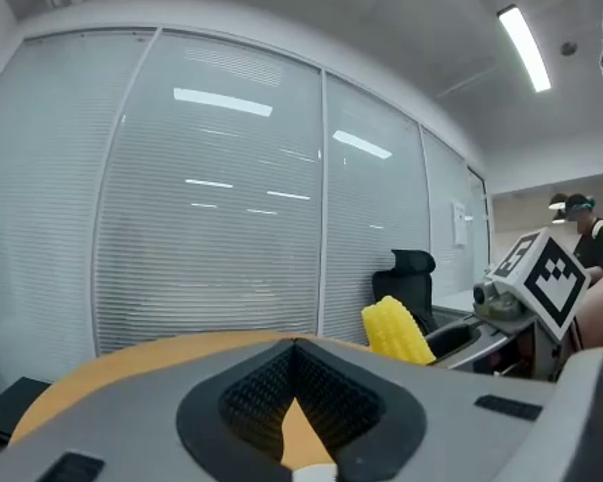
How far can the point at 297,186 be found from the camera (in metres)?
1.008

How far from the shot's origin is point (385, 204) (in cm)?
128.5

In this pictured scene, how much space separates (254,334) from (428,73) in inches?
124.76

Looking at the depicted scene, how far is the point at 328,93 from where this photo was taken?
114.4 centimetres

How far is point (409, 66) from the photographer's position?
5.503 ft

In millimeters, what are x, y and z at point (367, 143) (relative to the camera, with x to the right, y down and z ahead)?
(444, -648, 1256)

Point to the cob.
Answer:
[395, 328]

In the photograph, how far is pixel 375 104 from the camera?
1.347 m

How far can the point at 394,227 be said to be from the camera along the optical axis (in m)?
1.315

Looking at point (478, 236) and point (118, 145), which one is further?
point (478, 236)

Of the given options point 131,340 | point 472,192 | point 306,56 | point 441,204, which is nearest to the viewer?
point 131,340

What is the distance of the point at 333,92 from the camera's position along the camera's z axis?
1.165 m

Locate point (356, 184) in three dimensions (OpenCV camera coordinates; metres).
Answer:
(0.333, -0.340, 1.180)

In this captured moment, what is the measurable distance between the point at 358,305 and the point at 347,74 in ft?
5.259

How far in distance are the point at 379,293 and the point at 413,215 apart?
2.344 ft

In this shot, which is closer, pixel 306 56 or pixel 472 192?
pixel 306 56

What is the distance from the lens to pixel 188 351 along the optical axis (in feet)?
1.902

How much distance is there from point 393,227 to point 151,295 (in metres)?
1.403
